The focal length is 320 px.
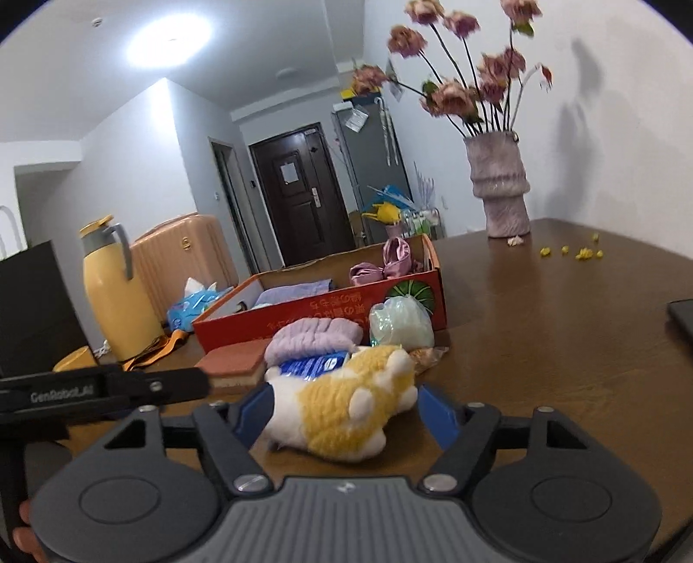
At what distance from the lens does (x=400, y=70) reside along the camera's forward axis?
1.723 metres

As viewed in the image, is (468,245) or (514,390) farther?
(468,245)

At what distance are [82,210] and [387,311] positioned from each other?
404.4 centimetres

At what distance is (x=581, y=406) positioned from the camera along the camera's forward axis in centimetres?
18.2

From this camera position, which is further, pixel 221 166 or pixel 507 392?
pixel 221 166

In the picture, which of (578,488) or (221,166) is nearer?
(578,488)

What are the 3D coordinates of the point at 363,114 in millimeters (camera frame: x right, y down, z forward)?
(152, -1968, 2763)

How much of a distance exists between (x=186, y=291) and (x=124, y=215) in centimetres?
298.8

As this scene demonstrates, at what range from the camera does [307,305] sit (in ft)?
1.209

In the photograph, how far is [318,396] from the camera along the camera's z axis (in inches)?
8.11

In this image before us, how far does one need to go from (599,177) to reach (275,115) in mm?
4924

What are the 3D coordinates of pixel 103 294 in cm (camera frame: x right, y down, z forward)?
(-52.0, -4.0, 54.2)

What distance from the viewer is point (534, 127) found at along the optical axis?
0.668 meters

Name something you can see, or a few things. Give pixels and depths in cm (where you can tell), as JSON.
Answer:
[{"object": "red box", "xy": [330, 307], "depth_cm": 36.4}, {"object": "plush toy", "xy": [342, 412], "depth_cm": 19.4}, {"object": "clear bag", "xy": [400, 323]}, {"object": "purple towel", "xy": [314, 335], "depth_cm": 34.0}, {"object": "blue packet", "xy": [314, 364], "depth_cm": 30.9}, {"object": "vase", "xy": [500, 184], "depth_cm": 59.8}]

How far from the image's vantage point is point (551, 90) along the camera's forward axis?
51.4 centimetres

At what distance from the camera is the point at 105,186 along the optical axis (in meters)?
2.545

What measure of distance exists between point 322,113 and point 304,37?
71.98 inches

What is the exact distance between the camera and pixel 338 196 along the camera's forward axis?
15.460 feet
